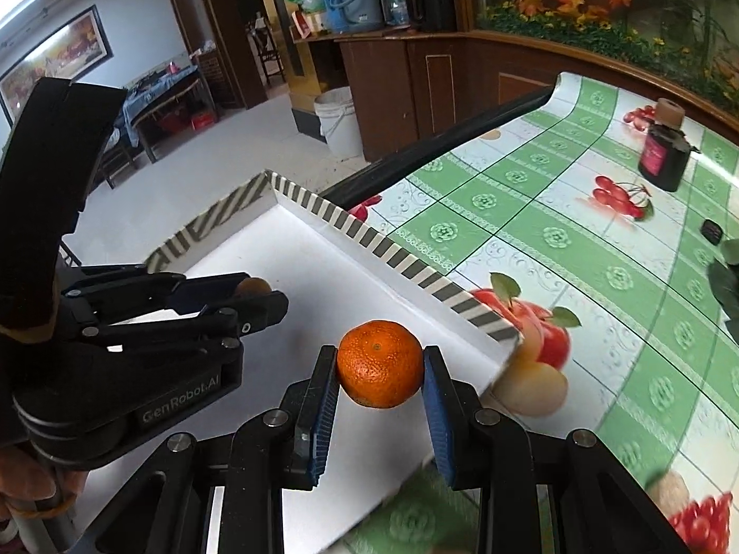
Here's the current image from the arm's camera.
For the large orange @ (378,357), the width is 30 millimetres.
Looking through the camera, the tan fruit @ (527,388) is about 154 millimetres away.
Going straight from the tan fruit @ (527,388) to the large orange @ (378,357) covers 100 millimetres.
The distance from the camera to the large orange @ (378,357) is 107 millimetres.
